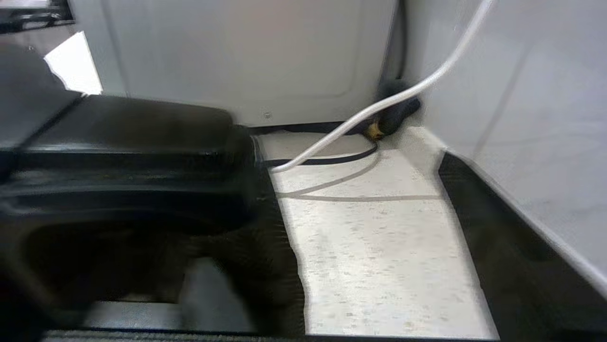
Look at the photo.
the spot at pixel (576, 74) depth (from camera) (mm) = 227
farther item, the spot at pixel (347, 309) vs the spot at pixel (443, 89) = spot at pixel (443, 89)
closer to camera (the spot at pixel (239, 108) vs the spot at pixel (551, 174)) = spot at pixel (551, 174)
